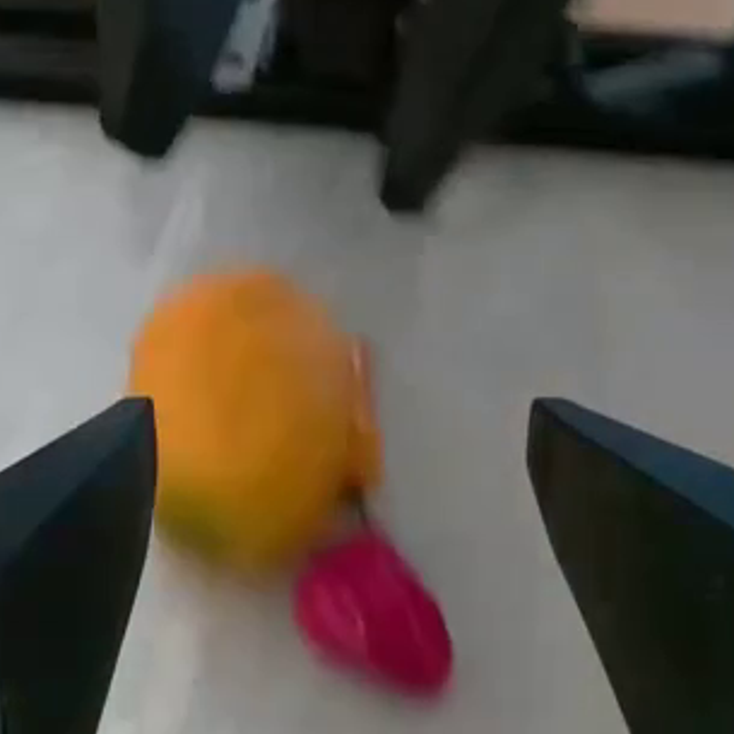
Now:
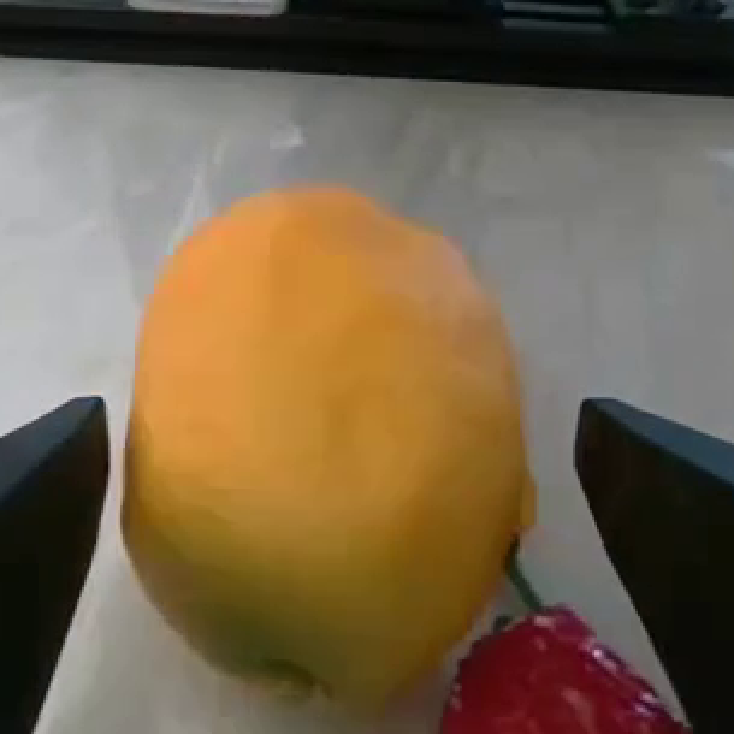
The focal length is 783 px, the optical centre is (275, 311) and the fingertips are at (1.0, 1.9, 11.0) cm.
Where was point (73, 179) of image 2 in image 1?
[91, 214]
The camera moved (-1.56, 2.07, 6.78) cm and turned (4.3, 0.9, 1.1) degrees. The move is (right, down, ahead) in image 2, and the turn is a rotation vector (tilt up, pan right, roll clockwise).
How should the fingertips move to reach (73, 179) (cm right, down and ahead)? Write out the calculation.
In image 1: (91, 214)
Lens distortion: small
Without the rotation = (91, 214) rotated by (-4.3, -0.9, -1.1) degrees = (78, 277)
Disparity in y = 277 − 179 = 98 px
Pixels from centre = 277 − 311 = -34 px
Depth = (focal length × move down − pixels from centre × move ahead) / disparity = (783 × 2.07 − (-34) × 6.78) / 98 = (1620.81 − (-230.52)) / 98 = 1851.33 / 98 = 18.9 cm
Right of the camera = (x − centre x) × depth / focal length = (73 − 275) × 18.9 / 783 = -4.9 cm
Down from the camera = (y − centre y) × depth / focal length = (179 − 311) × 18.9 / 783 = -3.2 cm
Offset = (right, down, depth) − fingertips = (-4.9, -3.2, 18.9) − (1.0, 1.9, 11.0) = (-5.9, -5.1, 7.9) cm
Between the fingers? no
